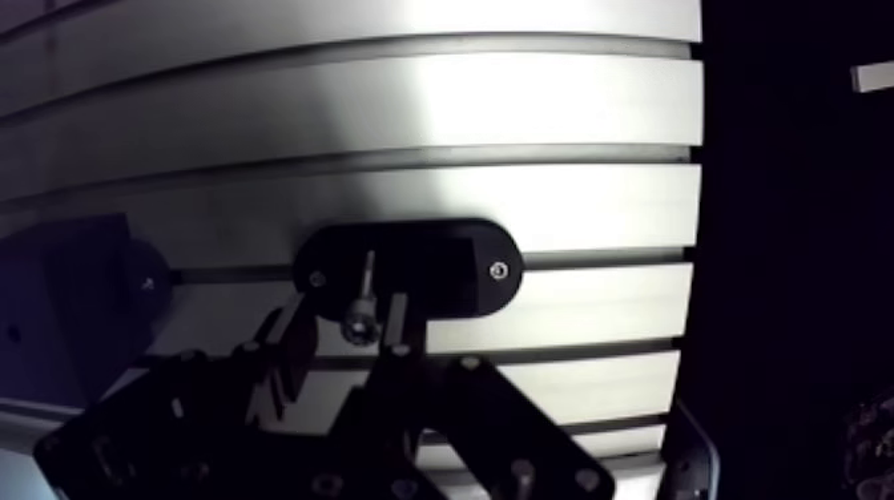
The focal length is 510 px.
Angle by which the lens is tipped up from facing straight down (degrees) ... 18
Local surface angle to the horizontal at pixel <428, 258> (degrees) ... 6
